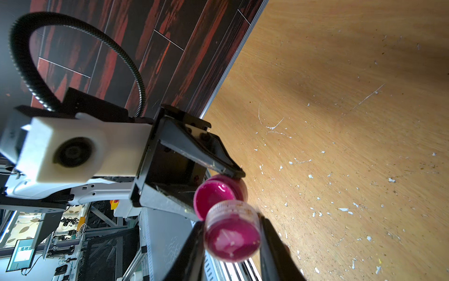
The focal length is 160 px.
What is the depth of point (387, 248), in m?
0.227
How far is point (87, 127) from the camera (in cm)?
9.8
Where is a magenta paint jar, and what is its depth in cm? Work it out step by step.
Position in the image: (233, 223)
Edges: (204, 231), (260, 231)
Size in pixels = 260 - 204 = 56 px
Actual size ≈ 2.9 cm
Distance = focal length * actual size / size in pixels = 160 * 2.9 / 56 = 8.3 cm
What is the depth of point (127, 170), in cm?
15.1
